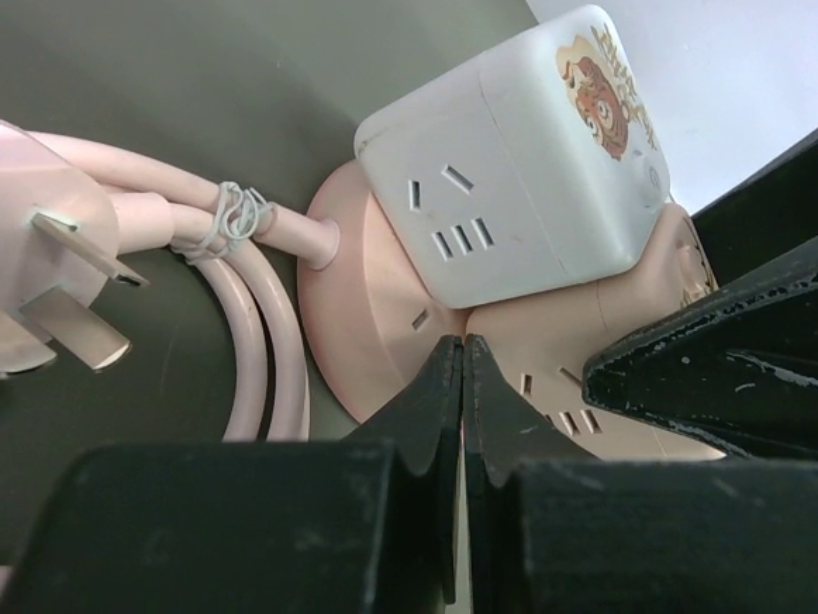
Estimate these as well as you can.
Question: Suppose a haze effect is added that grows stronger toward the bottom of the picture; which of the white cube adapter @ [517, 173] or the beige cube plug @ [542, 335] looks hazier?
Answer: The beige cube plug.

Question: If the robot turned its wrist camera as little as possible so that the beige cube plug just slipped out of view, would it turn left or right?
Answer: Left.

